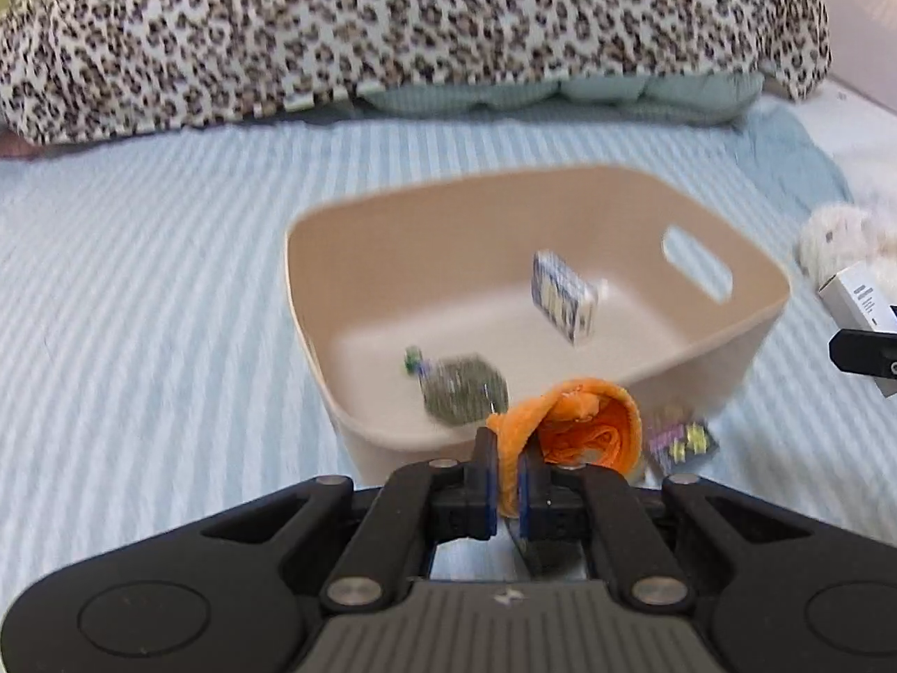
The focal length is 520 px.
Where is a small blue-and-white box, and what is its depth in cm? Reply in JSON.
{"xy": [563, 296], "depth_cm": 38.8}
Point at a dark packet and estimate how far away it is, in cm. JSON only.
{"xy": [465, 389], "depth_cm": 32.4}
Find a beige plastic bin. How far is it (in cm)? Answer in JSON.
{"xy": [736, 362], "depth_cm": 29.3}
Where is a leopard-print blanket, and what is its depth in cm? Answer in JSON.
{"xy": [367, 0], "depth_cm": 54.1}
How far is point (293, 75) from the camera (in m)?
0.579
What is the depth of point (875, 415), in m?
0.365
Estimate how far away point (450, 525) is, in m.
0.094
